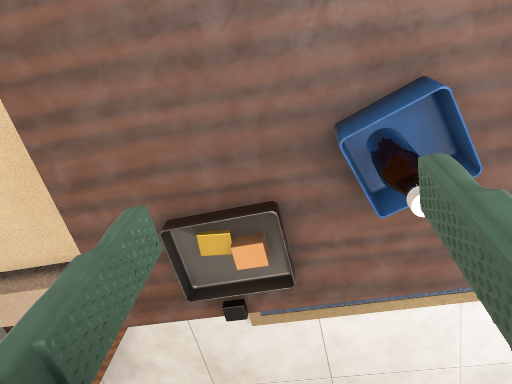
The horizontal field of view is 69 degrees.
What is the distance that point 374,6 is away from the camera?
0.427 metres

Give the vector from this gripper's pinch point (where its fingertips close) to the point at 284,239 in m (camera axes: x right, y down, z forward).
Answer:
(0.032, 0.063, 0.392)

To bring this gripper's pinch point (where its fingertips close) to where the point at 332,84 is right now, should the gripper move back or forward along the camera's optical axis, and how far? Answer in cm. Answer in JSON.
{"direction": "forward", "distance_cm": 32.2}

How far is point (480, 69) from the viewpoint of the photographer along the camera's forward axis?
0.447 m

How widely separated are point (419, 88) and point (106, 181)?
44.2 centimetres

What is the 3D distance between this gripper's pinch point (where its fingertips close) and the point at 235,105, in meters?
0.366

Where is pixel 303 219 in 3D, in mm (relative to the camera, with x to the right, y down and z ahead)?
(71, 41, 558)

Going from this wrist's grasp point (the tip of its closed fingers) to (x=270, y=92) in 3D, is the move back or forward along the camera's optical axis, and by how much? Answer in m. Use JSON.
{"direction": "forward", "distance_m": 0.333}

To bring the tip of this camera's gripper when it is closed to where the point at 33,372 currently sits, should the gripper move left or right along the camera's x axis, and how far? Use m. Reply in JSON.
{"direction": "left", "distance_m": 0.061}

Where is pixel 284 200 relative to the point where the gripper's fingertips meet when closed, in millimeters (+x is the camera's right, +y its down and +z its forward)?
(33, 6, 400)

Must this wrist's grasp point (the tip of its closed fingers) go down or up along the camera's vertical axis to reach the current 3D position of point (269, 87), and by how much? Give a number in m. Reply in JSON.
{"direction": "up", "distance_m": 0.140}

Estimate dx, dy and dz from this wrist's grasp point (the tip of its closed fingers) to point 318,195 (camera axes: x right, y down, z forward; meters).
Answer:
(0.081, -0.001, 0.392)

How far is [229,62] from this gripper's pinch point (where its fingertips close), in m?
0.365

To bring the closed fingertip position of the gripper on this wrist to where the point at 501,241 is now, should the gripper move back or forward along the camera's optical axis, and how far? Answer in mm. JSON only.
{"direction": "back", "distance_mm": 63}

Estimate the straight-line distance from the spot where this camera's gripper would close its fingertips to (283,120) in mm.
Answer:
363

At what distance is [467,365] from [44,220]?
1.857m

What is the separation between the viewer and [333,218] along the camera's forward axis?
553 mm

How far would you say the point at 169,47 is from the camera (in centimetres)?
46.5

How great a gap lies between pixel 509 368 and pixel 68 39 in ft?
6.975

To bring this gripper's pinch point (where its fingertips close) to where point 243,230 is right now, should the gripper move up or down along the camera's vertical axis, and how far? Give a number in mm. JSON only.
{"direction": "down", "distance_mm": 53}
